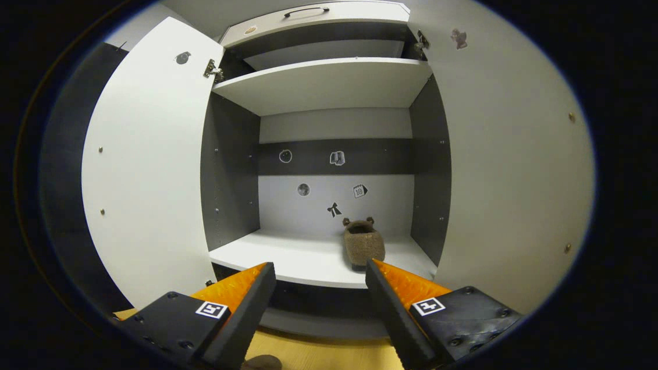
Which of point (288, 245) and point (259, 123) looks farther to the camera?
point (259, 123)

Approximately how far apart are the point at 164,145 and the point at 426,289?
41.3 centimetres

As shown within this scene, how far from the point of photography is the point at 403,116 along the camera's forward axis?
51.5cm

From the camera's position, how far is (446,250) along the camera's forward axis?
23.0cm

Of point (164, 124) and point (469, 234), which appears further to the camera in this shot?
point (164, 124)

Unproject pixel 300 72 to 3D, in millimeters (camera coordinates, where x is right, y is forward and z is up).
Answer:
(-57, 327, 273)

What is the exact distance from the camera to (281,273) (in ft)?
1.01

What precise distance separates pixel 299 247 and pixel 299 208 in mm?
162

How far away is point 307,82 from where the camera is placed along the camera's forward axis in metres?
0.37

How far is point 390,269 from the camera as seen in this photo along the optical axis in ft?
0.41

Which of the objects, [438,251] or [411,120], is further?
[411,120]

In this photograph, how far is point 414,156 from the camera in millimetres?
504

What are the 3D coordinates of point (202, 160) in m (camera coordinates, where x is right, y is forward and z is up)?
(-0.279, 0.341, 0.062)

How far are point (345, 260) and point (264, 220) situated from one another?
34.6 cm

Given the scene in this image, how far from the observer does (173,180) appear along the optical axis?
257 millimetres

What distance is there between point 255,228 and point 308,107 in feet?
1.57

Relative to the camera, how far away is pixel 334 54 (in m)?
0.43
